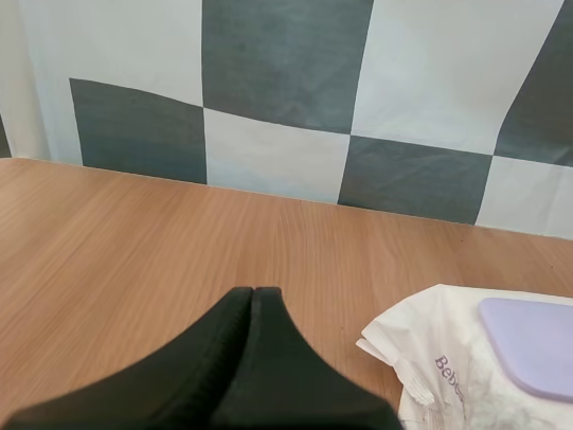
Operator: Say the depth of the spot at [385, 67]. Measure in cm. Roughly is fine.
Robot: 39 cm
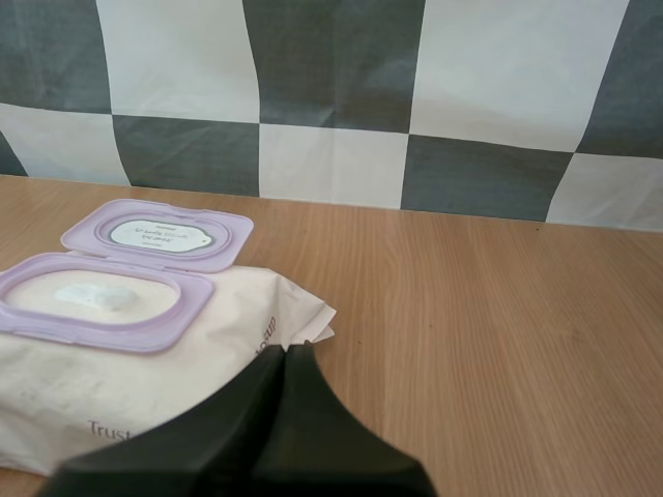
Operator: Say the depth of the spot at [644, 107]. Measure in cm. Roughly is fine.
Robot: 34 cm
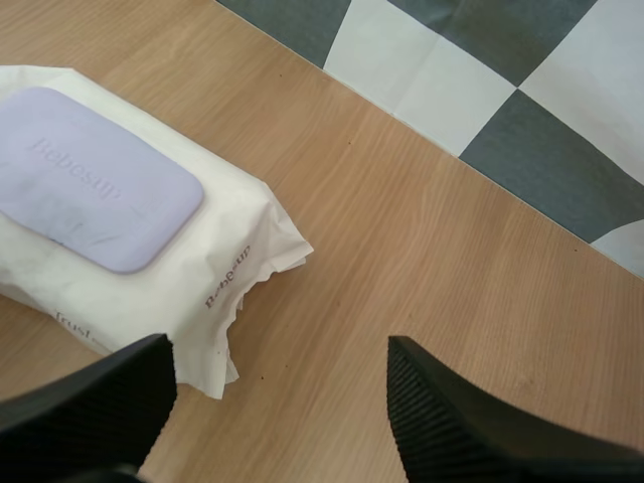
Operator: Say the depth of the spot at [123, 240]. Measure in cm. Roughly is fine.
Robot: 18 cm
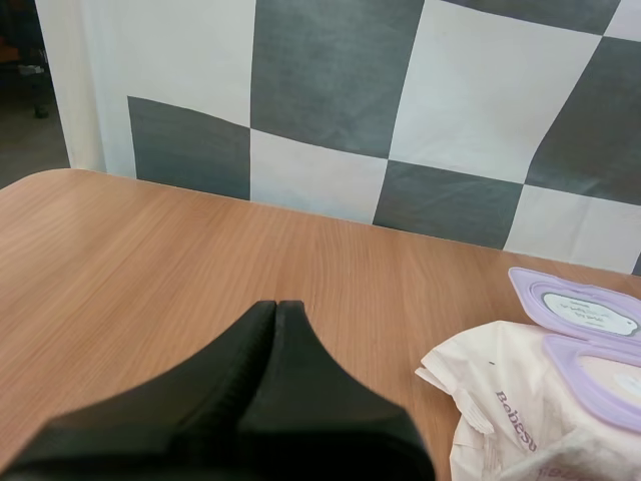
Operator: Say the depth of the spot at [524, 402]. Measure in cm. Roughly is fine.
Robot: 20 cm
